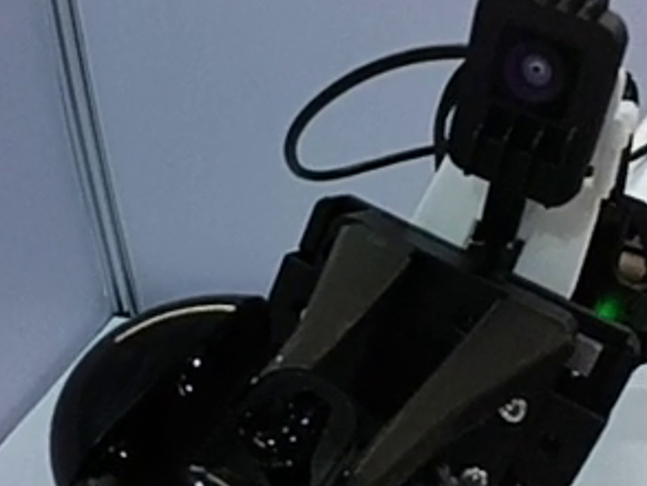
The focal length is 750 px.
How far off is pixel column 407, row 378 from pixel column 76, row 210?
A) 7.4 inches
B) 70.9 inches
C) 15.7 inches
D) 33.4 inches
D
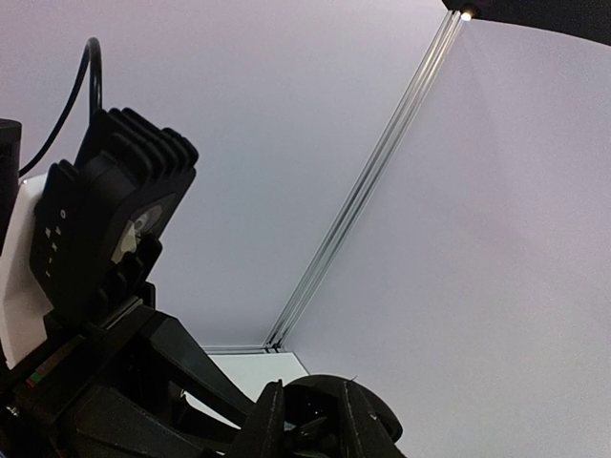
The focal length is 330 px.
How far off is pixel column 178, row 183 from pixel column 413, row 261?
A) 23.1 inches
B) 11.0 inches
A
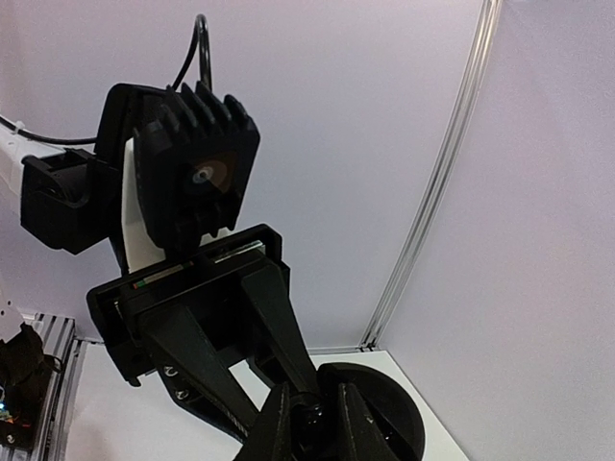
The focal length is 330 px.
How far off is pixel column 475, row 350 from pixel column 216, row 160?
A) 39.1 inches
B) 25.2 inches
B
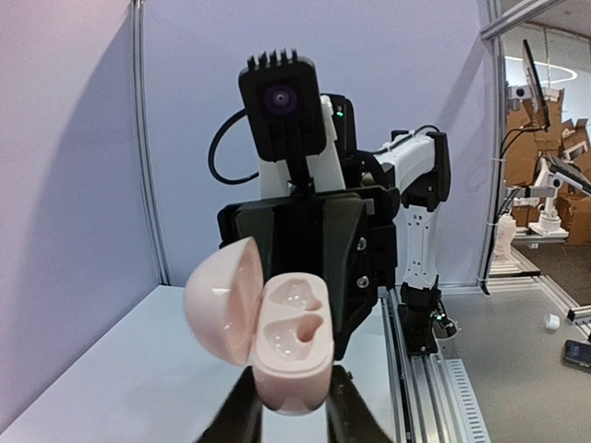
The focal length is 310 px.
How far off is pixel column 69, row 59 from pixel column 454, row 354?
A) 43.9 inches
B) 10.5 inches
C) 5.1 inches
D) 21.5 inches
A
